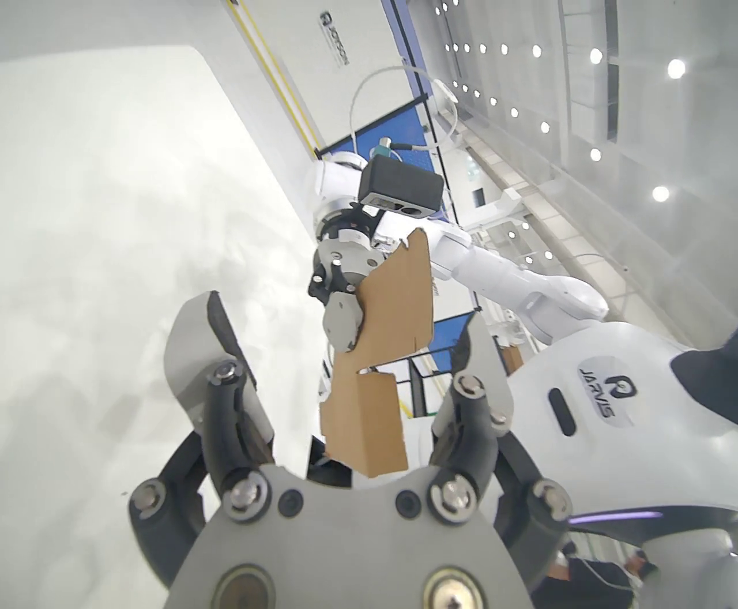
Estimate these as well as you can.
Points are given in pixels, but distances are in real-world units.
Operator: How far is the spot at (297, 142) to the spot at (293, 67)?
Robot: 0.63 m
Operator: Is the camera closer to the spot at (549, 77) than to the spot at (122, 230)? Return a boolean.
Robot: False
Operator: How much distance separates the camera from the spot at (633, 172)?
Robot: 3.33 m
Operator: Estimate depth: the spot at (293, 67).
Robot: 2.38 m
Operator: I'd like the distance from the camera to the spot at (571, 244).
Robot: 4.57 m
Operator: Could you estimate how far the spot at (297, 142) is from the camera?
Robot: 2.57 m
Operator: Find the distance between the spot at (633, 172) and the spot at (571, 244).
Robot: 1.42 m
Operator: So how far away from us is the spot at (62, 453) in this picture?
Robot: 0.19 m
